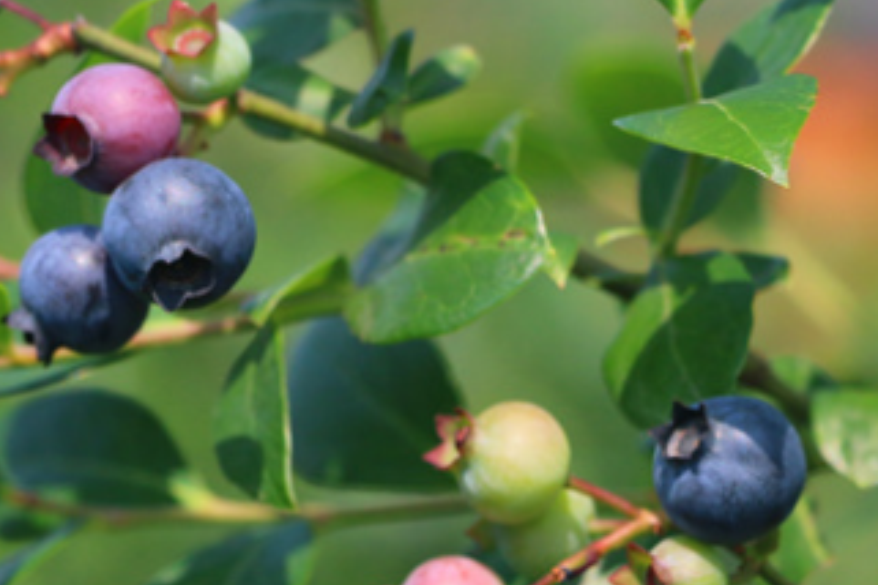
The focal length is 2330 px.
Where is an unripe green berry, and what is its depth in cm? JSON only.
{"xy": [515, 463], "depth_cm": 20.5}
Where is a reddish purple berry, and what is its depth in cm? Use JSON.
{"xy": [110, 127], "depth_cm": 20.8}
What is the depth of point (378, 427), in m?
0.265
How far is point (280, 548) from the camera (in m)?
0.259
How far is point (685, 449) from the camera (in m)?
0.200
